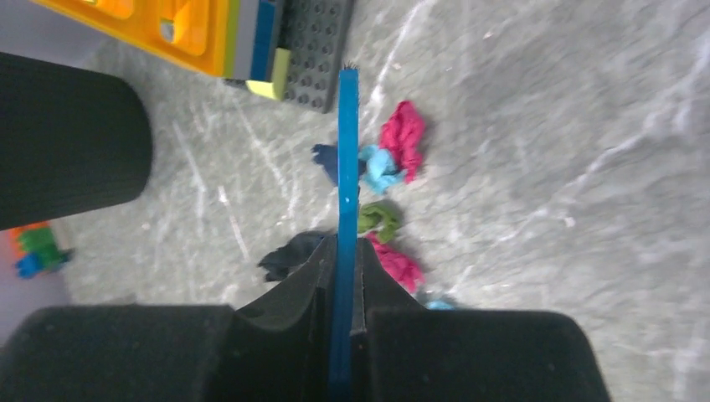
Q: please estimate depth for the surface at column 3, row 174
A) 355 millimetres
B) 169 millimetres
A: A)
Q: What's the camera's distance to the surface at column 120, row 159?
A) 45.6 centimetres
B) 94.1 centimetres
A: A)
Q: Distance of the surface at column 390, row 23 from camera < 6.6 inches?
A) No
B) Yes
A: A)
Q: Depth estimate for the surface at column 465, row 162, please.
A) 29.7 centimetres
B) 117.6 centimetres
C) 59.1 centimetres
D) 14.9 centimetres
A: A)
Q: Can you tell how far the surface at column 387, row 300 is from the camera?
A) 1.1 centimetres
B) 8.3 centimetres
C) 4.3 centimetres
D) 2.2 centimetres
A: B)
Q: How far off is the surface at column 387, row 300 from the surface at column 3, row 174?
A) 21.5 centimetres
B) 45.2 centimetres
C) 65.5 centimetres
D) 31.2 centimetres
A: B)
